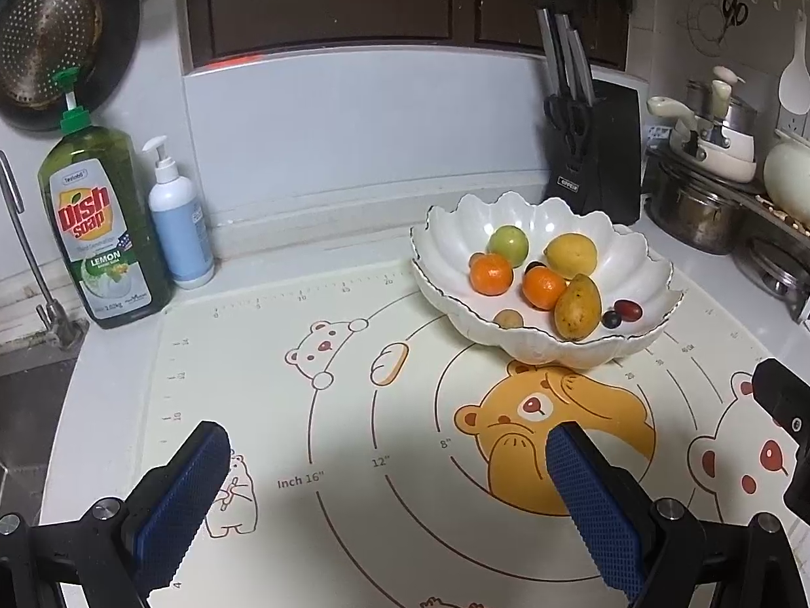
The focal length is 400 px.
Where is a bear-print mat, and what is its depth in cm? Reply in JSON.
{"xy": [326, 554], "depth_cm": 22.2}
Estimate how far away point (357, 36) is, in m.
0.463
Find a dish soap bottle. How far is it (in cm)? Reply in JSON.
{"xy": [97, 221], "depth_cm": 32.7}
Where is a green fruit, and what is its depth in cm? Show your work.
Position in the image: (509, 244)
Endpoints: (491, 233), (527, 255)
Apparent span = √((527 - 491)² + (255 - 233)²) = 42 px
Physical span ≈ 4.9 cm
Distance = focal length × physical span / apparent span = 400 × 4.9 / 42 = 46.7 cm
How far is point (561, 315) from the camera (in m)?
0.347
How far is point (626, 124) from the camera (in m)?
0.459
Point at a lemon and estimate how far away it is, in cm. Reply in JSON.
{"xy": [571, 254], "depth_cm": 41.2}
